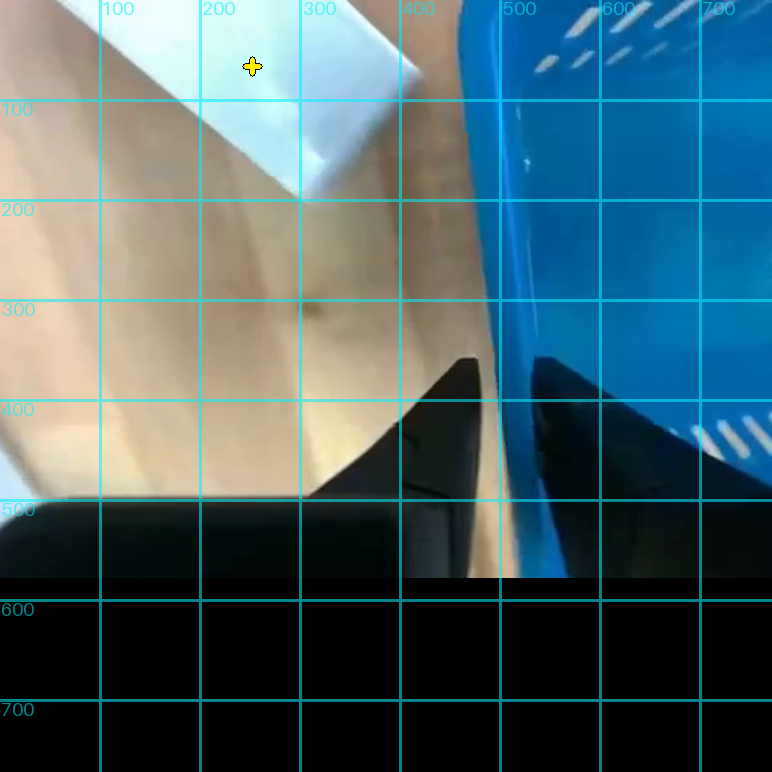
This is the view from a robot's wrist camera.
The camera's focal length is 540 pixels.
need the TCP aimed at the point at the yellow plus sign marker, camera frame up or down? up
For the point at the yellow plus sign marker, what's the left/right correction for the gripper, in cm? left 5.0 centimetres
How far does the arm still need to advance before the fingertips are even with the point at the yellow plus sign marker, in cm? about 1.3 centimetres
